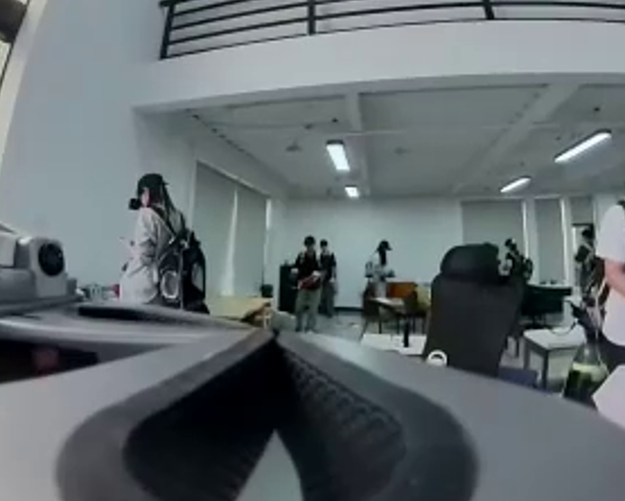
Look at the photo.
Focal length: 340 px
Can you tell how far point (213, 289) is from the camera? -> 4544 mm
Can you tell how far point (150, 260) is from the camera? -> 1739 mm
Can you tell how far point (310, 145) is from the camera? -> 4329 mm
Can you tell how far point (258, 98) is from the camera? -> 2510 mm
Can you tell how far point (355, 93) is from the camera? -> 2542 mm
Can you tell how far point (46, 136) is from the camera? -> 1792 mm
